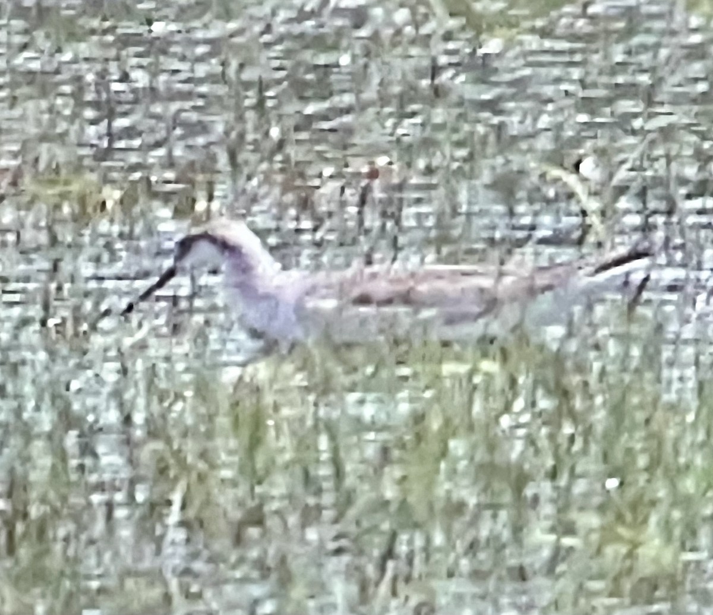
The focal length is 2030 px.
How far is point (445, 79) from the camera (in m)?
0.804
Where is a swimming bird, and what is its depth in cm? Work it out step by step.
Position in the image: (395, 291)
Edges: (104, 312), (634, 295)
Span in pixels = sqrt((634 - 104)^2 + (312 - 295)^2) = 530 px
Physical span ≈ 21.0 cm
Distance = focal length * physical span / span in pixels = 2030 * 21.0 / 530 = 80.4 cm
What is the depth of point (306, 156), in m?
0.804
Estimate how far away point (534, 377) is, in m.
0.802
